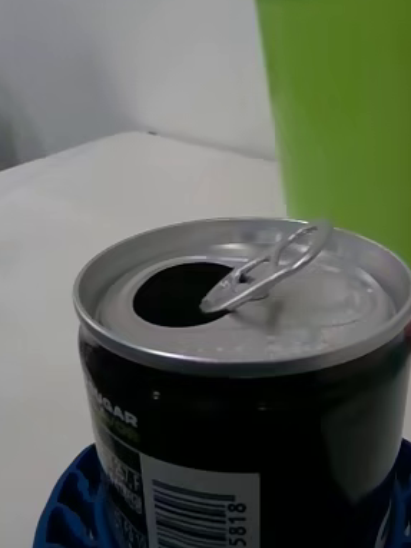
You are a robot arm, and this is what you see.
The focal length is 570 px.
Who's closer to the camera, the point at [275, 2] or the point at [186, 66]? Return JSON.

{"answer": "point at [275, 2]"}

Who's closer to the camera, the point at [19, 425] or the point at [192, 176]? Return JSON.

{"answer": "point at [19, 425]"}

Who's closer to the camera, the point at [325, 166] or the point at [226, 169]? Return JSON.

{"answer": "point at [325, 166]"}

